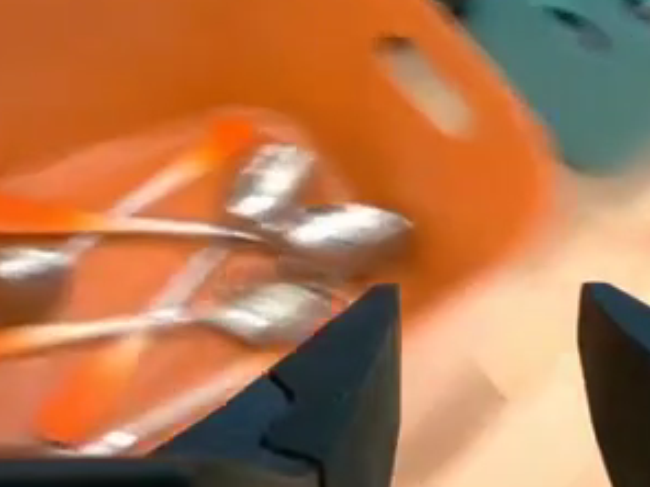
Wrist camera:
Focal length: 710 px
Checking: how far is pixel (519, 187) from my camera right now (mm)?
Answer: Its depth is about 287 mm.
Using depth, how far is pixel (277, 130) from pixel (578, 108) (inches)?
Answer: That's roughly 7.1 in.
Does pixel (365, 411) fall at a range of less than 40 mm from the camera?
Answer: No
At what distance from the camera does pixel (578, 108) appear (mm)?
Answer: Looks like 412 mm.
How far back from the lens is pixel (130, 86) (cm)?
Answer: 33.2 cm.
